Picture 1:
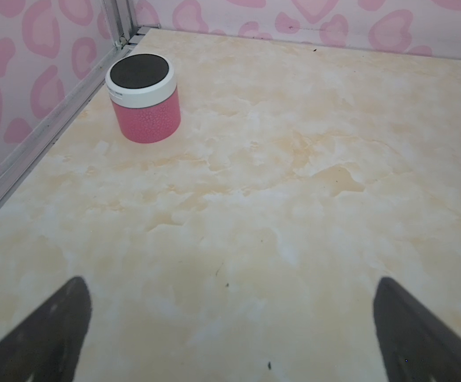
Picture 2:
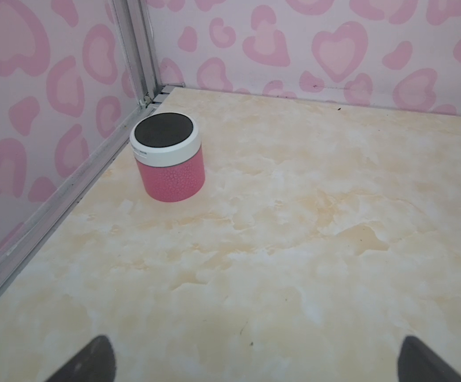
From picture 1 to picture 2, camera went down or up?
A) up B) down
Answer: A
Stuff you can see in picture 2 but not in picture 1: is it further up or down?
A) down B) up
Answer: B
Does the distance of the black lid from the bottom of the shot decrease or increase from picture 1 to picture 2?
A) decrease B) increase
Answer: A
